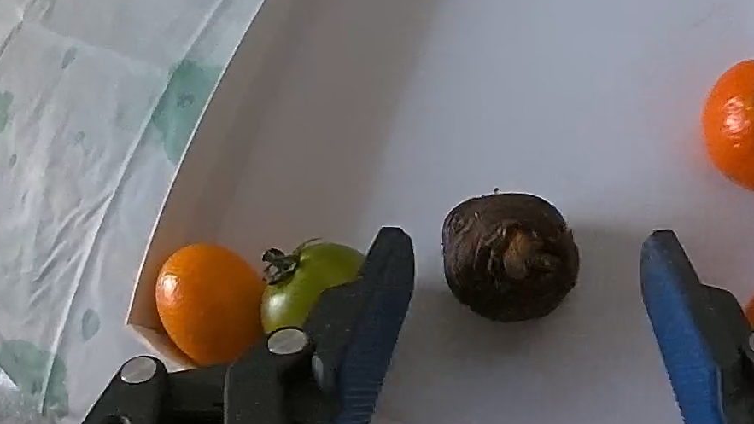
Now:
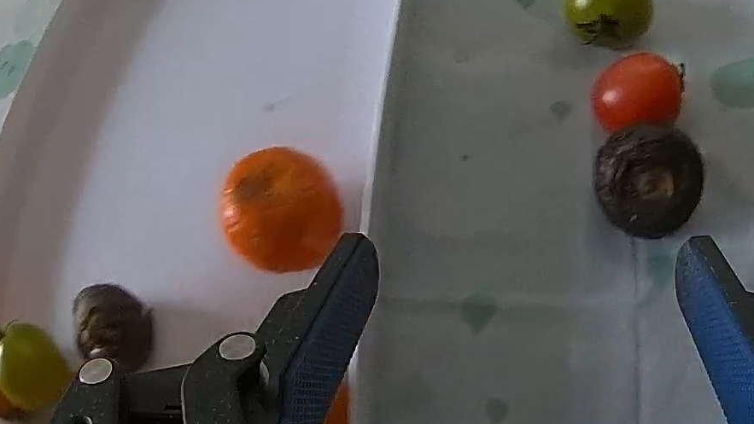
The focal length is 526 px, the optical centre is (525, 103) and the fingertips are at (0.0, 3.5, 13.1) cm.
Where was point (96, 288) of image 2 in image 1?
[507, 199]
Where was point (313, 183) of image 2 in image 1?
out of view
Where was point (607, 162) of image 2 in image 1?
out of view
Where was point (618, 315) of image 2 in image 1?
out of view
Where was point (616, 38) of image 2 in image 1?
out of view
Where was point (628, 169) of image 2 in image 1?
out of view
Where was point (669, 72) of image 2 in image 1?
out of view
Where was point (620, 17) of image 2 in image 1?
out of view
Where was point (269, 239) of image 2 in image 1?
out of view
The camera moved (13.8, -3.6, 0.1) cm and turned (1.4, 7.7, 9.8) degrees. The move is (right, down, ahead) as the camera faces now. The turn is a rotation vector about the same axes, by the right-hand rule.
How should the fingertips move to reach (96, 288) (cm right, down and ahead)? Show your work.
In image 1: (507, 199)
Lens distortion: too large to triangulate
Depth ≈ 13.4 cm
Right of the camera ≈ -15.6 cm
Down from the camera ≈ 6.7 cm
Offset = (right, down, depth) - fingertips = (-15.6, 6.7, 13.4) - (0.0, 3.5, 13.1) = (-15.6, 3.2, 0.3) cm
Between the fingers? no
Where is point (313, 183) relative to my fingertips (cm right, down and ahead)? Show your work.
In image 1: out of view, so can't triangulate
Depth ≈ 15.5 cm
Right of the camera ≈ -6.7 cm
Down from the camera ≈ 2.5 cm
Offset = (right, down, depth) - fingertips = (-6.7, 2.5, 15.5) - (0.0, 3.5, 13.1) = (-6.7, -1.0, 2.4) cm
Between the fingers? no
